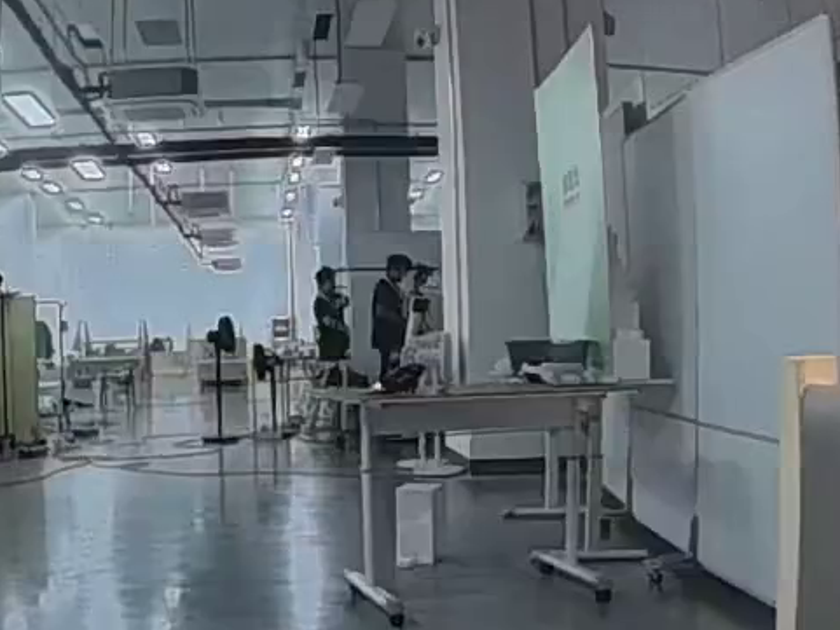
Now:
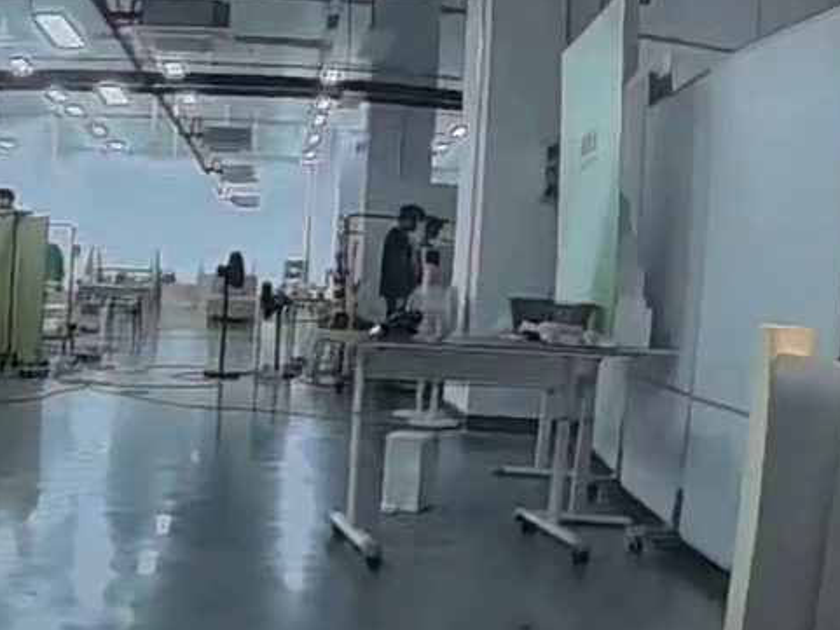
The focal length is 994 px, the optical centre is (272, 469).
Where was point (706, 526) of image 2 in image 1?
[726, 552]
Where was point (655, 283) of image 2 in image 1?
[650, 313]
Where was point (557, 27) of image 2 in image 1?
[526, 65]
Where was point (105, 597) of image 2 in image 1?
out of view
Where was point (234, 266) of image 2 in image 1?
[224, 329]
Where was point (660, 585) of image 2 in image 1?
[685, 615]
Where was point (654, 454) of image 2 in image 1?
[664, 484]
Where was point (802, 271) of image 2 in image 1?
[800, 291]
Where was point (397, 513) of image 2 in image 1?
[414, 567]
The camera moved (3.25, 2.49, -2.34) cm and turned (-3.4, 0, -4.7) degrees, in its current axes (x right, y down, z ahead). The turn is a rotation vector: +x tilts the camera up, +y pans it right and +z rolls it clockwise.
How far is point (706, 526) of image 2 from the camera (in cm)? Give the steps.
Match in image 1: (726, 552)
Lens distortion: too large to triangulate
Depth ≈ 331.1 cm
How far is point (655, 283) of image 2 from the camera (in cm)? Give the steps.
Match in image 1: (650, 313)
Lens distortion: too large to triangulate
Depth ≈ 389.7 cm
